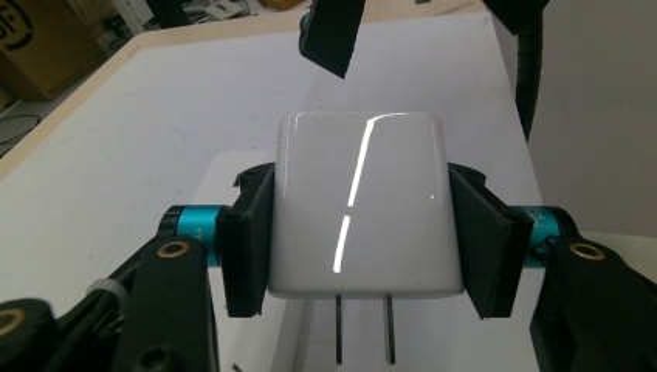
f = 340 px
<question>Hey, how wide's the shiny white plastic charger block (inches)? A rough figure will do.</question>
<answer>2 in</answer>
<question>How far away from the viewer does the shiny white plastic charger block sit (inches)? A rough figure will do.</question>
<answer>4 in</answer>
